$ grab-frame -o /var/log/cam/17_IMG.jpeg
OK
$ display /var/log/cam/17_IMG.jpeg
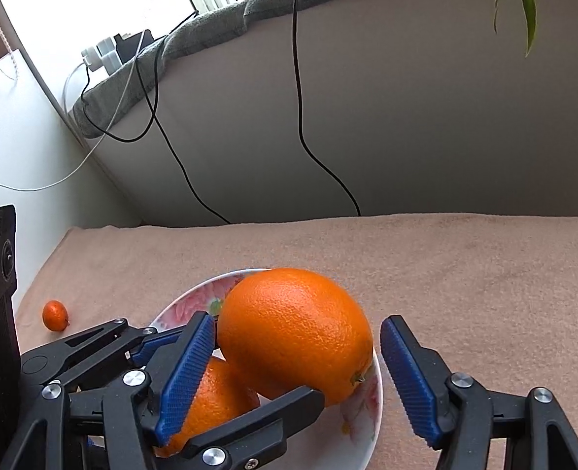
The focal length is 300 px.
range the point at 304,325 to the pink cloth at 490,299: 13.6 cm
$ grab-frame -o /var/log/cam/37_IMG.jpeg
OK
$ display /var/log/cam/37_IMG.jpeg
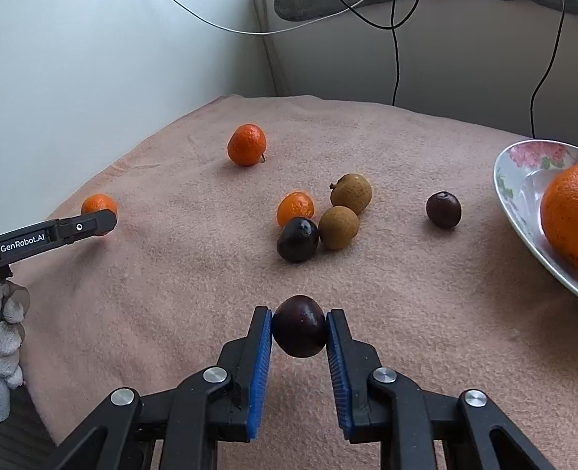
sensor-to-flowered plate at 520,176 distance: 17.4 cm
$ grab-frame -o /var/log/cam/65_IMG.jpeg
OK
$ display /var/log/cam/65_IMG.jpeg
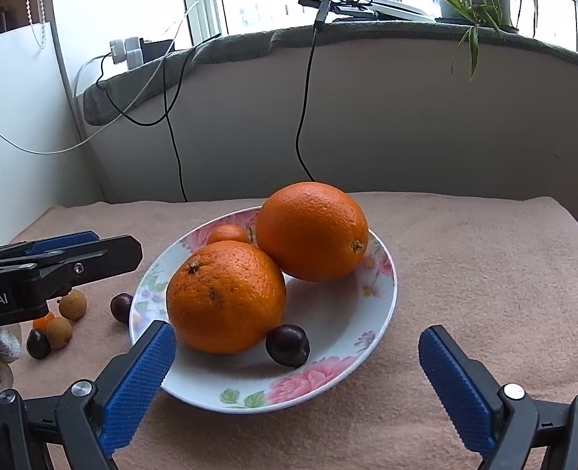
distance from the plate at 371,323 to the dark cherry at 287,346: 4.7 cm
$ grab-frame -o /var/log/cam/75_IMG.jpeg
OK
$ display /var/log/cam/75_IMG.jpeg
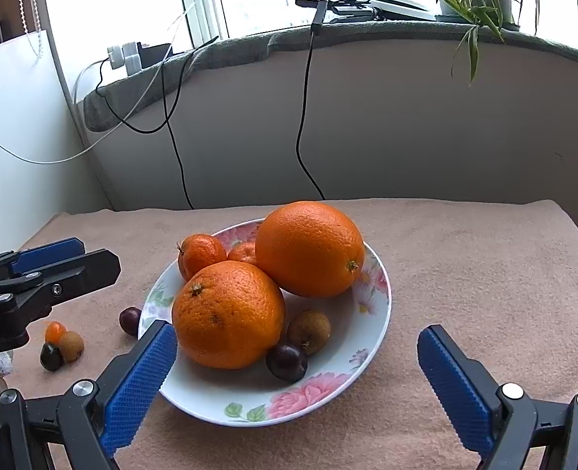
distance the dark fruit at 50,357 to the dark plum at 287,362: 22.5 cm
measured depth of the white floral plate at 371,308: 18.2 cm
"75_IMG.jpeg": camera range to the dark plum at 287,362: 15.9 cm
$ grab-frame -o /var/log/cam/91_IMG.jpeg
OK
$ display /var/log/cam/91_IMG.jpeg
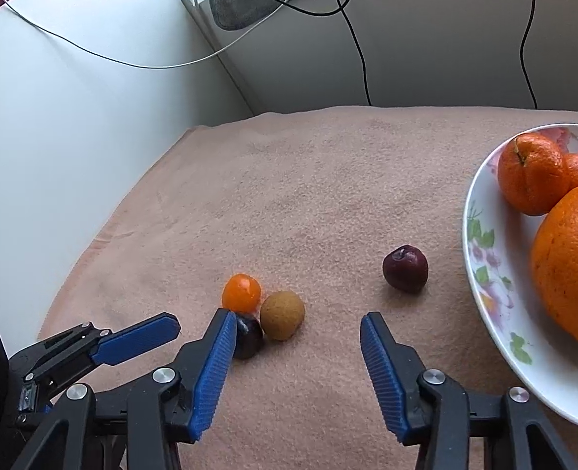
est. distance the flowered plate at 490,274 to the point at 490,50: 32.5 cm
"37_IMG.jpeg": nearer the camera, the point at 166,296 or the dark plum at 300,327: the dark plum at 300,327
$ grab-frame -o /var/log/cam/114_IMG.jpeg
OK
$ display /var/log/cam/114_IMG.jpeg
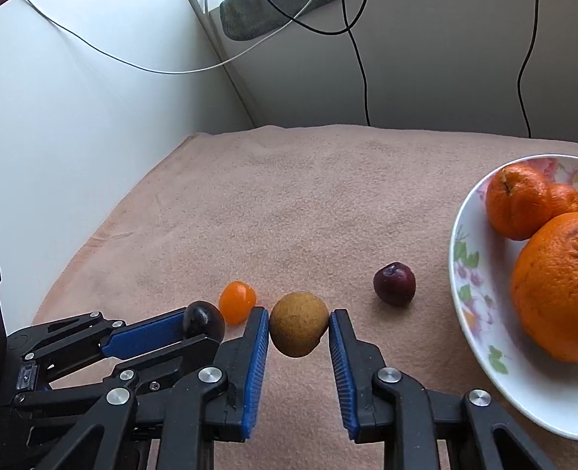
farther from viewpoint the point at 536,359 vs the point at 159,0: the point at 159,0
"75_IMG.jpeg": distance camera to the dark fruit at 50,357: 19.7 cm
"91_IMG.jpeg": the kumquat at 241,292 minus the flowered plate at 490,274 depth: 7.3 cm
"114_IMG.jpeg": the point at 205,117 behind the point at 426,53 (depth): 19.4 cm
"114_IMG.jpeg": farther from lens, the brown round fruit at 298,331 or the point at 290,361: the point at 290,361
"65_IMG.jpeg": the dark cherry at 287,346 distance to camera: 15.1 cm
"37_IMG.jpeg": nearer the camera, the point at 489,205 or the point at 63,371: the point at 63,371
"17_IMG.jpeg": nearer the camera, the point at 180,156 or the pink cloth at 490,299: the pink cloth at 490,299
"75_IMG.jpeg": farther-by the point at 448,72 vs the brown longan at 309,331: 15.0 cm
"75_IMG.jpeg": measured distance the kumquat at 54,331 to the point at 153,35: 96.1 cm
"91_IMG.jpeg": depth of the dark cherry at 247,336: 16.0 cm
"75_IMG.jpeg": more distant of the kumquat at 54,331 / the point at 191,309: the kumquat at 54,331
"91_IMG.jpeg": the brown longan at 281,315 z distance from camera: 15.9 cm
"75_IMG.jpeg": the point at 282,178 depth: 47.9 cm
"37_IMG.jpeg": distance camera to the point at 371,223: 20.2 cm
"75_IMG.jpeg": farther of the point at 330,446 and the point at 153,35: the point at 153,35
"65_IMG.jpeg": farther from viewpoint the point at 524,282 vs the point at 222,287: the point at 524,282
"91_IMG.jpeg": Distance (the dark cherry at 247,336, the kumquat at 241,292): 3.2 cm
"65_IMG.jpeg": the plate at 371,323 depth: 15.6 cm
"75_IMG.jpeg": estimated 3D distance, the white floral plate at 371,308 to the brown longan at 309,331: 4.2 cm
